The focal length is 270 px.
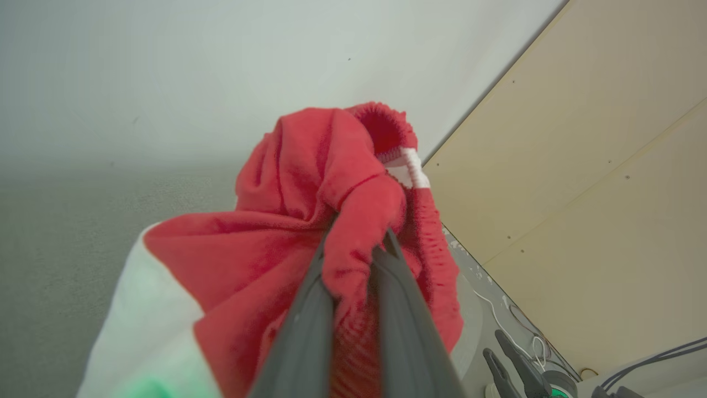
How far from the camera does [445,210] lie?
4.537 feet

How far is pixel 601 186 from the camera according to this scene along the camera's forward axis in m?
0.882

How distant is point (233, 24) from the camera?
406 millimetres

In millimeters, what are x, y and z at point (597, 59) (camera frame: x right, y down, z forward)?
(796, -491, 825)

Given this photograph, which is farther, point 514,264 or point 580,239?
point 514,264

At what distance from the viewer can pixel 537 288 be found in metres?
1.102

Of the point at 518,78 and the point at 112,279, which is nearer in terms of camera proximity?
the point at 112,279

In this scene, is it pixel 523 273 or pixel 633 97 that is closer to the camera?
pixel 633 97

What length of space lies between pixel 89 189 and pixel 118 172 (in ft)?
0.167

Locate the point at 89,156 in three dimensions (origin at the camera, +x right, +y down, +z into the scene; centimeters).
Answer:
(-41.0, -8.2, 39.4)

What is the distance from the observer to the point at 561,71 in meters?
0.904

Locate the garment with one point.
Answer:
[353,220]

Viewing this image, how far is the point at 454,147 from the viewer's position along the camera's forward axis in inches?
50.70

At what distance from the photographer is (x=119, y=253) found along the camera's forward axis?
0.997ft

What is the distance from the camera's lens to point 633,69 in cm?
75.6

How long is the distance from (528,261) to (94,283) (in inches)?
55.00

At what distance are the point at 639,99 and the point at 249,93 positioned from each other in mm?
1106

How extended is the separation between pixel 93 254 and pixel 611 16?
4.507ft
